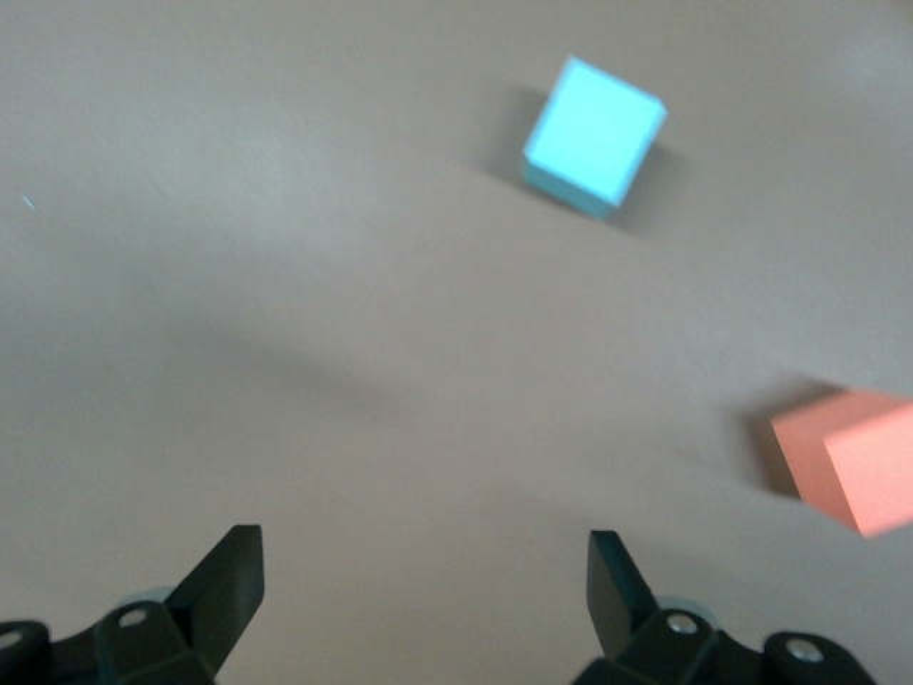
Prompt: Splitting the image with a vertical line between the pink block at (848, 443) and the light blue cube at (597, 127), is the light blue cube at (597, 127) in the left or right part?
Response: Left

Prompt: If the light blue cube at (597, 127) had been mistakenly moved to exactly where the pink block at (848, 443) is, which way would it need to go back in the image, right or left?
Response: Left

